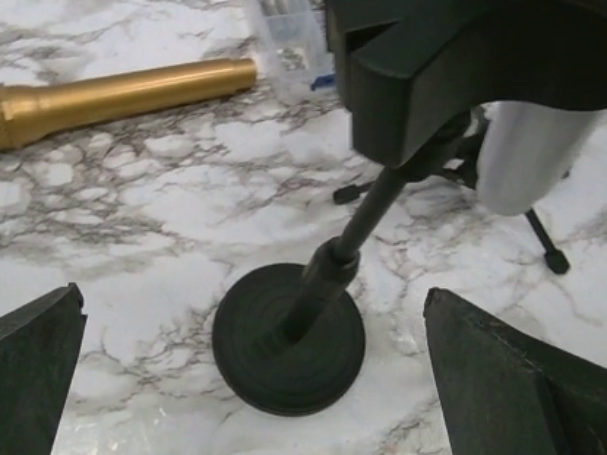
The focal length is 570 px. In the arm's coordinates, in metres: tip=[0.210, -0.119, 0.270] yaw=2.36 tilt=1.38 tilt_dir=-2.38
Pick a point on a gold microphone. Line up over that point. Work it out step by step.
Gold microphone: at (8, 117)
Where the gripper would land: (211, 448)
Offset right in the image ≈ -0.161 m
Offset up in the image ≈ 0.215 m
Image right, in the arm's axes = (cos(yaw), sin(yaw)) = (cos(2.36), sin(2.36)) = (-0.710, 0.704)
Image up, in the arm's axes = (-sin(yaw), cos(yaw)) = (-0.704, -0.710)
Move = offset right × image right + offset up × image up = -0.161 × (-0.710, 0.704) + 0.215 × (-0.704, -0.710) = (-0.037, -0.266) m
New position = tip + move = (0.210, -0.119) + (-0.037, -0.266) = (0.173, -0.385) m
Length of the move = √((-0.037)² + (-0.266)²) = 0.269 m
Already lined up (within 0.02 m)? 0.269 ≥ 0.02, so no
